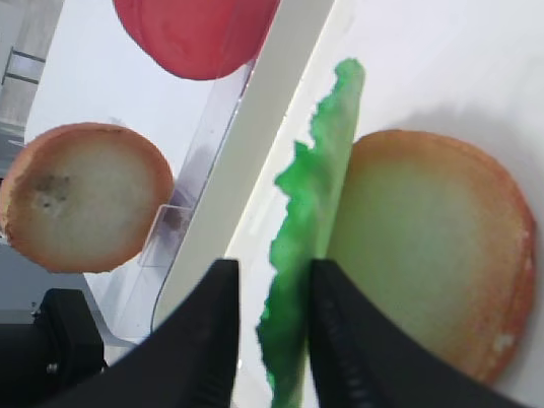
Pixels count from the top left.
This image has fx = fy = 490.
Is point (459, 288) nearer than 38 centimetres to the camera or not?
yes
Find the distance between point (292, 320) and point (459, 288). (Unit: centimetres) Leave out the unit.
6.7
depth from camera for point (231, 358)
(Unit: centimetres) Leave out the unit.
10.8
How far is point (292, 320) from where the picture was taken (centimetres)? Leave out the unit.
11.5
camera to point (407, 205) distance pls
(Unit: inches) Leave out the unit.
6.9
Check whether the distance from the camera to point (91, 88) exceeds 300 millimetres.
yes
